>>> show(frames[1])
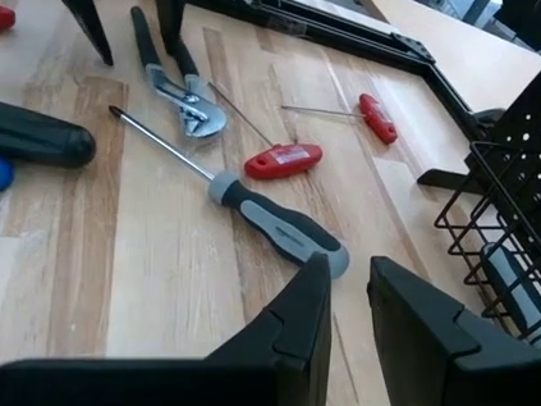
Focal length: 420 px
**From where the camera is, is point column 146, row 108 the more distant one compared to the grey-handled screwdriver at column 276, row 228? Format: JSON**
{"estimate": true}

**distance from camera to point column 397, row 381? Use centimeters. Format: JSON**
{"estimate_cm": 7.9}

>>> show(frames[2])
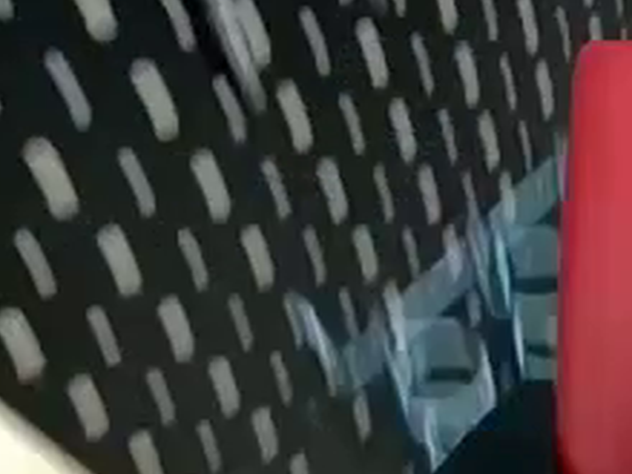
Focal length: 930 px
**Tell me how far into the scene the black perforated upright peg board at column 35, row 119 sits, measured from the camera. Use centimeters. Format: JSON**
{"estimate_cm": 20.0}

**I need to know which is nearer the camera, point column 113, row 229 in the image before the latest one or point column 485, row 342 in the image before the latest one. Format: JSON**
{"estimate": "point column 485, row 342 in the image before the latest one"}

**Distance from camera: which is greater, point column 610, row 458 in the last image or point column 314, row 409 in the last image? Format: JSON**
{"estimate": "point column 314, row 409 in the last image"}

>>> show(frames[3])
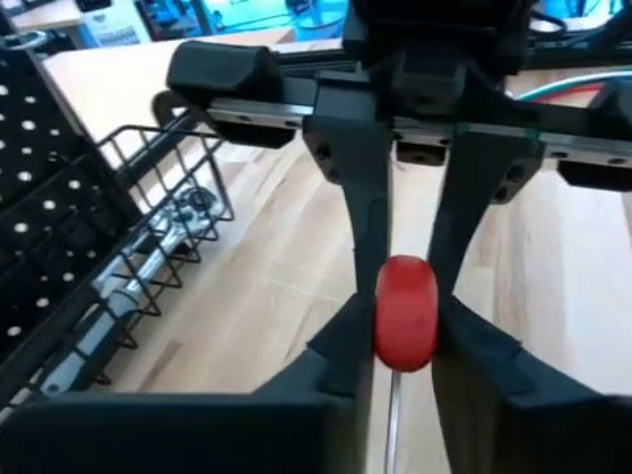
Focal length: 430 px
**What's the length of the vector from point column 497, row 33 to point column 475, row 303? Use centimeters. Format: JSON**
{"estimate_cm": 19.0}

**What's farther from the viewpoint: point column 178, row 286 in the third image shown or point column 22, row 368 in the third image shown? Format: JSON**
{"estimate": "point column 178, row 286 in the third image shown"}

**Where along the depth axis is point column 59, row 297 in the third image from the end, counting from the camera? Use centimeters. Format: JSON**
{"estimate_cm": 20.9}

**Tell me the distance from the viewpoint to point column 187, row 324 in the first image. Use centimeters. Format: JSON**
{"estimate_cm": 22.1}

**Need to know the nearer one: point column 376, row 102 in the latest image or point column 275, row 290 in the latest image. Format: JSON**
{"estimate": "point column 376, row 102 in the latest image"}

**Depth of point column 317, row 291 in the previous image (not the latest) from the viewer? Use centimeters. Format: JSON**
{"estimate_cm": 25.8}

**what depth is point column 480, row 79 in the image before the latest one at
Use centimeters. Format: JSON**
{"estimate_cm": 26.4}

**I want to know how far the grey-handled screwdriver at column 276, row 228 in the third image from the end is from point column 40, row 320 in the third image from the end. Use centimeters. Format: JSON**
{"estimate_cm": 13.3}

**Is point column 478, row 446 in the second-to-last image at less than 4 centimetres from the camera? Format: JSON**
{"estimate": false}

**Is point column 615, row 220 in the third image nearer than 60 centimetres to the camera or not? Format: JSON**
{"estimate": true}

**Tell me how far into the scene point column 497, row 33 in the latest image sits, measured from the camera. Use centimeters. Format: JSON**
{"estimate_cm": 13.0}

